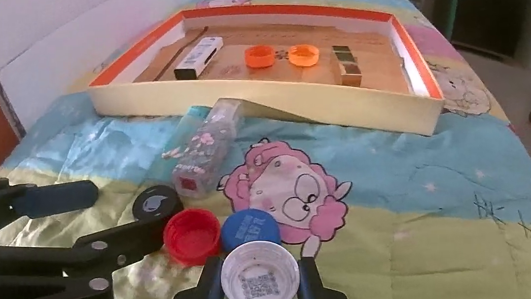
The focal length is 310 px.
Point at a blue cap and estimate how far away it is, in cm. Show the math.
Location: (247, 226)
Edge pixels: (221, 232), (277, 224)
Size in pixels = √((277 - 221)² + (232 - 224)²) = 57 px
Real size ≈ 2.8 cm
Distance from the camera = focal length · real size / size in pixels = 310 · 2.8 / 57 = 15.2 cm
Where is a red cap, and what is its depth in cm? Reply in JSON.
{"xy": [193, 230], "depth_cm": 15.7}
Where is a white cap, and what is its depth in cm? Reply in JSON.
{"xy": [258, 272], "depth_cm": 11.5}
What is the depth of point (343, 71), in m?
0.24
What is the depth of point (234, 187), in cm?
18.3
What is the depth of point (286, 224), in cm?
16.4
